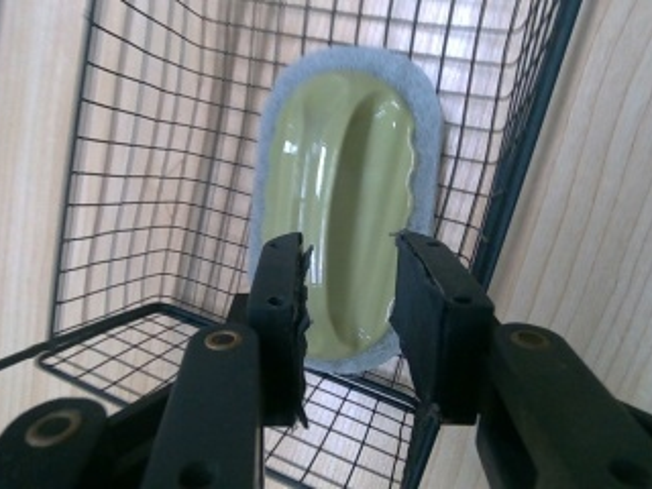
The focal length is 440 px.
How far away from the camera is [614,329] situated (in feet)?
0.602

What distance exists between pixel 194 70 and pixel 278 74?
0.154 ft

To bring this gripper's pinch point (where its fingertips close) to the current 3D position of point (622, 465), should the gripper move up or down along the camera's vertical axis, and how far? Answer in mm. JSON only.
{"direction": "down", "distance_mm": 17}

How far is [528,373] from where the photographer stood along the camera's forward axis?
0.212ft

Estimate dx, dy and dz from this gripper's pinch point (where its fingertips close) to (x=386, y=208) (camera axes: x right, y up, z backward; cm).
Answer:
(1.9, 2.1, -5.9)

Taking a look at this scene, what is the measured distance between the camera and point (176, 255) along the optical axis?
23.8 centimetres

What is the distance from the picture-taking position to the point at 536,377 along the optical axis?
0.064m

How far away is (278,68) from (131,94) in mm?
87

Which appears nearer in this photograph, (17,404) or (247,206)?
(247,206)

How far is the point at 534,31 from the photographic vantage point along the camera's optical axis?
176 millimetres

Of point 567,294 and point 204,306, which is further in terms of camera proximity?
point 204,306

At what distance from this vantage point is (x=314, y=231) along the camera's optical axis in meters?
0.164

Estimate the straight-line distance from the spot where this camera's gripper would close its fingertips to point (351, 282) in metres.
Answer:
0.062

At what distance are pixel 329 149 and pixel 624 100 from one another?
115 millimetres

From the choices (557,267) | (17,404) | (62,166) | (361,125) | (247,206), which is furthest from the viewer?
(17,404)

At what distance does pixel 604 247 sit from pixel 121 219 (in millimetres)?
236

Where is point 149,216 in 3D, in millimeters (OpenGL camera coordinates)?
(-98, 15, -240)

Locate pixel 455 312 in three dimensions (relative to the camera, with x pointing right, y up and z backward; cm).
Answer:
(2.2, -1.2, -7.6)

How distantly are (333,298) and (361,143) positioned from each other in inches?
2.34

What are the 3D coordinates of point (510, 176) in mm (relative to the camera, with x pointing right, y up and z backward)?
(45, 17, -110)

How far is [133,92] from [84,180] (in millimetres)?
60

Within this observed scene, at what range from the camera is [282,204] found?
166 mm

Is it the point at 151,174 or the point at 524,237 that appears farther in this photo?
the point at 151,174

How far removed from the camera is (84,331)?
184 millimetres

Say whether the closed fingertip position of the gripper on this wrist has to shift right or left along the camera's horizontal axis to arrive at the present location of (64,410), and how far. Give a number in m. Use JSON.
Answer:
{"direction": "left", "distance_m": 0.039}

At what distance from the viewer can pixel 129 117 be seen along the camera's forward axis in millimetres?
237

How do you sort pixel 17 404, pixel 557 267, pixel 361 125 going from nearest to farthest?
pixel 361 125
pixel 557 267
pixel 17 404
